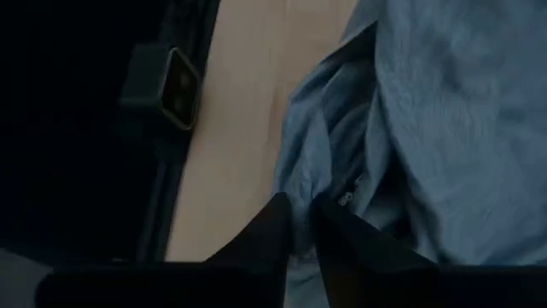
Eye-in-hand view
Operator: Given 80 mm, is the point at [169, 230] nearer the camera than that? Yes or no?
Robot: no
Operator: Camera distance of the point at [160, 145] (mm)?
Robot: 202 mm.
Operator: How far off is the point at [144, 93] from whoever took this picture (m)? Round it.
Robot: It's roughly 0.16 m from the lens.
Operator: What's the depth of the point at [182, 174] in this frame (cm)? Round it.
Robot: Roughly 20 cm.
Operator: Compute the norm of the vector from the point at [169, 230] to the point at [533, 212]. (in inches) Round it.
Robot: Approximately 8 in.
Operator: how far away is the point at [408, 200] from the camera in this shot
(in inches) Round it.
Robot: 4 in or so.
